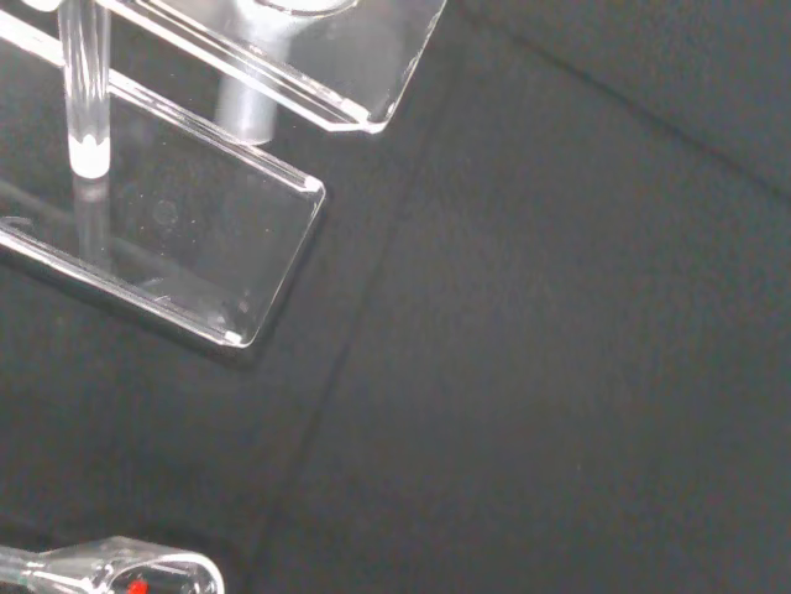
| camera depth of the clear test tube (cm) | 24.8 |
